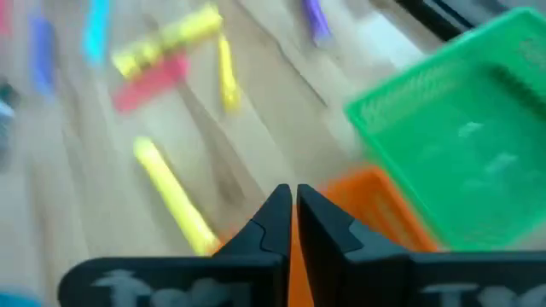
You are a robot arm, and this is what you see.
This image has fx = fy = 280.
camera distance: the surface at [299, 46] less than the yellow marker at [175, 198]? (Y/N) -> N
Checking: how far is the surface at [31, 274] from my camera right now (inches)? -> Approx. 9.0 in
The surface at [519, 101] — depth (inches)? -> Approx. 8.5 in
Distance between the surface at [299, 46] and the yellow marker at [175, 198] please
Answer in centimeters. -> Approx. 18.7 cm
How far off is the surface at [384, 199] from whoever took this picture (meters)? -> Approx. 0.164 m
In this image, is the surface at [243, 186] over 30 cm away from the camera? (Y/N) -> N
